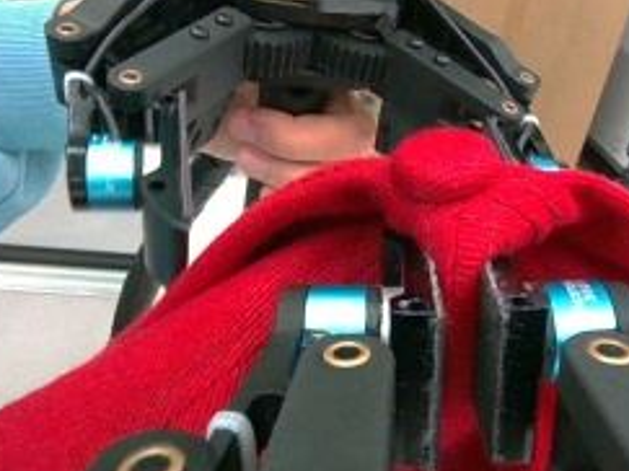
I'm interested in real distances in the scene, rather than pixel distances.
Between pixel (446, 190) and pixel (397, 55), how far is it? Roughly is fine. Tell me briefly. approx 96 mm
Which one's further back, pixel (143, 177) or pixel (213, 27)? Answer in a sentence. I'd go with pixel (213, 27).
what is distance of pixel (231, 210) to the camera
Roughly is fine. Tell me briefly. Estimated at 501 mm.
